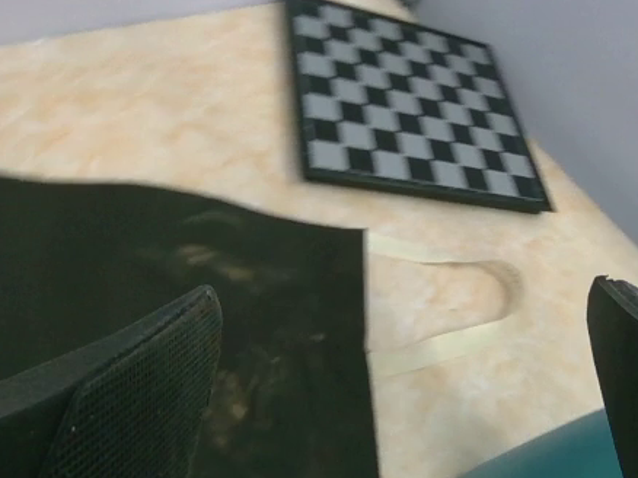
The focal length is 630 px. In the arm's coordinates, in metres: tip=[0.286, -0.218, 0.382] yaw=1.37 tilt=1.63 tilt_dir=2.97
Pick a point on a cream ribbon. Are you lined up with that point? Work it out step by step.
Cream ribbon: pixel (395, 360)
Where the gripper would land if it went straight down: below the picture
Offset right in the picture ~ 0.127 m
Offset up in the picture ~ 0.208 m
Picture right, in the arm's axes = (cos(yaw), sin(yaw)) = (cos(1.37), sin(1.37)) = (0.199, 0.980)
Picture up, in the arm's axes = (-sin(yaw), cos(yaw)) = (-0.980, 0.199)
Move = offset right * picture right + offset up * picture up = 0.127 * (0.199, 0.980) + 0.208 * (-0.980, 0.199) = (-0.179, 0.166) m
Target = tip + move = (0.286, -0.218) + (-0.179, 0.166) = (0.107, -0.052) m
Length of the move = sqrt((-0.179)**2 + 0.166**2) = 0.244 m
Lined up (within 0.02 m)? 0.244 >= 0.02, so no
